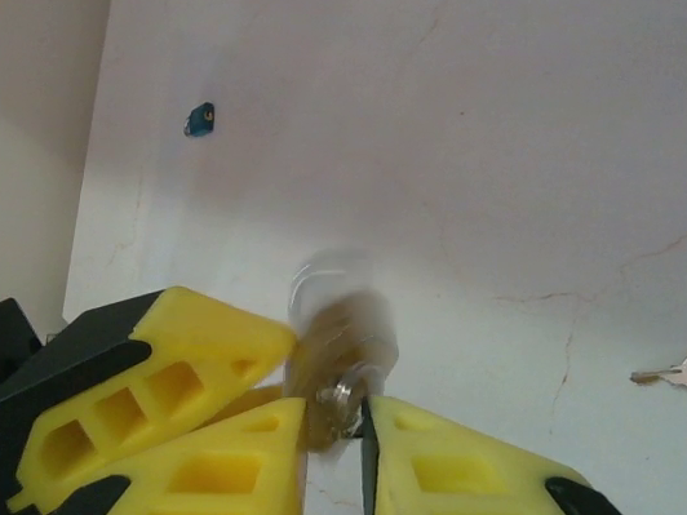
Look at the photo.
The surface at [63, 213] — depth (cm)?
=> 70.9
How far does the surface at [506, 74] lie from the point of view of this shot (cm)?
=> 23.8
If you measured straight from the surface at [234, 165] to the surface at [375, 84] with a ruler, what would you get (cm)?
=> 15.2
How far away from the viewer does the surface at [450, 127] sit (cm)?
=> 25.9
